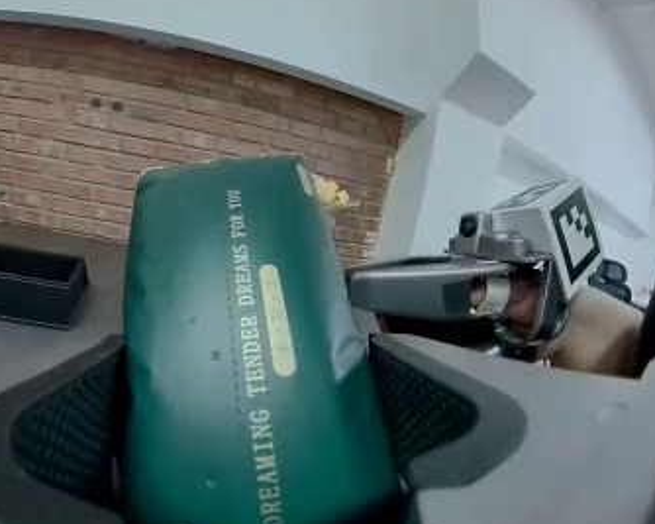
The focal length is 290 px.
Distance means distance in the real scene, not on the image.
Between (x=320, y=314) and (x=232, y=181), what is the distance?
0.185 ft

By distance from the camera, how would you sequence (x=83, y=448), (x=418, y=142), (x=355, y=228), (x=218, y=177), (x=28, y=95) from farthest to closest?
(x=355, y=228)
(x=418, y=142)
(x=28, y=95)
(x=218, y=177)
(x=83, y=448)

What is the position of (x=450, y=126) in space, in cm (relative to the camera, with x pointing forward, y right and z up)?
(100.0, 45.9, 46.1)

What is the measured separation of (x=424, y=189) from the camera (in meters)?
1.030

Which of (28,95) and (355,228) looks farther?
(355,228)

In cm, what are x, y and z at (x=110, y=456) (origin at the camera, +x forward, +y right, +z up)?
(6.9, -6.0, -6.3)

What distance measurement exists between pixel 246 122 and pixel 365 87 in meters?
0.409

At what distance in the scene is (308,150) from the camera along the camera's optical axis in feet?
3.259

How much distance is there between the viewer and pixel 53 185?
64.6 cm

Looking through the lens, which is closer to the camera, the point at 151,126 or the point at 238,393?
the point at 238,393

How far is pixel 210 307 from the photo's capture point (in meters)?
0.084

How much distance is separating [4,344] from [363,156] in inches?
45.59

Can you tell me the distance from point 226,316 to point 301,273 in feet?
0.089

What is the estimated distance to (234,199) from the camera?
98mm

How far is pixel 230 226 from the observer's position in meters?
0.095

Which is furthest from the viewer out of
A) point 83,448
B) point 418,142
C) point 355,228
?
point 355,228

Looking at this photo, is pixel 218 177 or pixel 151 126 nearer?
pixel 218 177

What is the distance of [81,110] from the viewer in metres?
0.612

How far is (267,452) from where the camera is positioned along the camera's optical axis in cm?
7.1

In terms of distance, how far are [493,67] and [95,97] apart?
130.4 cm

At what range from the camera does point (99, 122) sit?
0.652 meters

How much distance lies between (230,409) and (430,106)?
1.161 meters

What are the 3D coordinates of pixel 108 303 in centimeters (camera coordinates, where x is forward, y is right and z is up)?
(50.5, -43.8, -10.4)
